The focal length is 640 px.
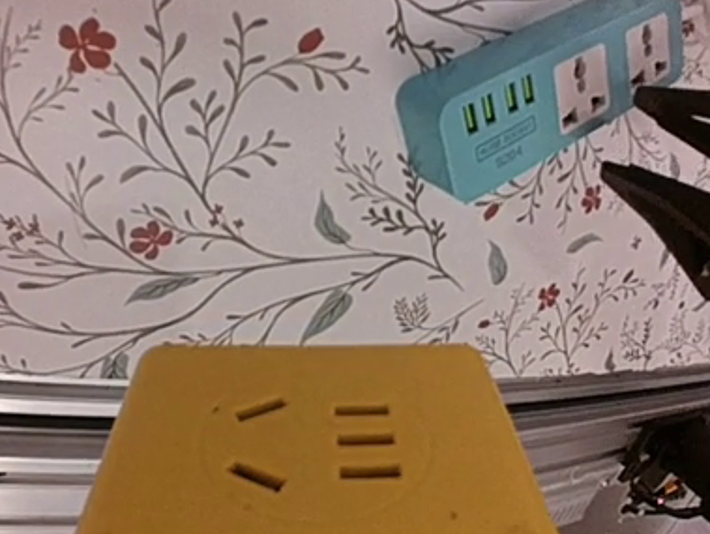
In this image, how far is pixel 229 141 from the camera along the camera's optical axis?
0.759ft

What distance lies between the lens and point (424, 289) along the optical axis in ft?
1.035

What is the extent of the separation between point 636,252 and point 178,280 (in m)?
0.299

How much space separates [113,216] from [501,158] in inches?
6.14

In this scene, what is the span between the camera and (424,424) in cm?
8.7

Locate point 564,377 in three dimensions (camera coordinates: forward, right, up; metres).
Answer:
(0.426, 0.147, -0.077)

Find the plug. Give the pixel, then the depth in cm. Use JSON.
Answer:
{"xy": [317, 525], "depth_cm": 6.8}

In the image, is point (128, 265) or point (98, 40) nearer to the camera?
point (98, 40)

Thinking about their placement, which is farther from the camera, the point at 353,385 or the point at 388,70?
the point at 388,70

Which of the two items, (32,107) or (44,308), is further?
(44,308)

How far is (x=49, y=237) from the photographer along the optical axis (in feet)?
0.698

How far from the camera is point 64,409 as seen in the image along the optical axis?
24.8 cm

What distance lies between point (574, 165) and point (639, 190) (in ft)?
0.299

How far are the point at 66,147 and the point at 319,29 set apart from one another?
102 millimetres

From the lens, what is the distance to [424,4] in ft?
0.798

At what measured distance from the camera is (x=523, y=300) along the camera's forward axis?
360mm

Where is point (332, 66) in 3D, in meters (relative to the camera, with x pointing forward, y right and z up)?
(0.237, -0.008, 0.077)

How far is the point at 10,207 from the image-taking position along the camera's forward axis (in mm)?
200
